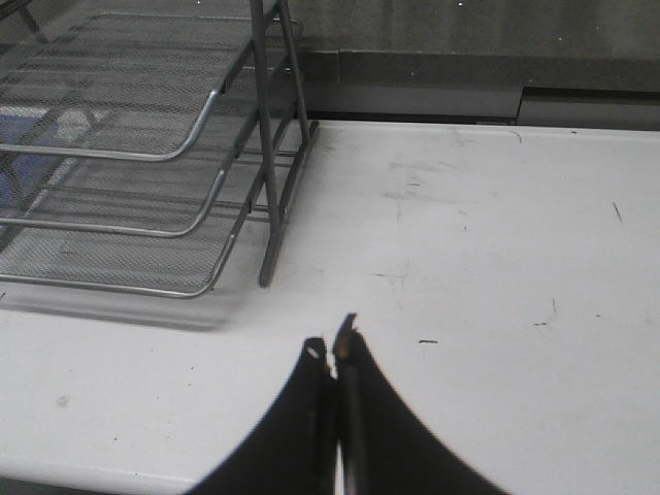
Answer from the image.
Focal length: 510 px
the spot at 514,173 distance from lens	576mm.
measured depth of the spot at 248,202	441mm.
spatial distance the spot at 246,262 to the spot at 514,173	315mm.
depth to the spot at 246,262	493mm.
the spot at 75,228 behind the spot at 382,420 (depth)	322mm.
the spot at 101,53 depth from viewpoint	477mm.
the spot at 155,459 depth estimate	356mm.
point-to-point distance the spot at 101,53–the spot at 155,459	359mm.
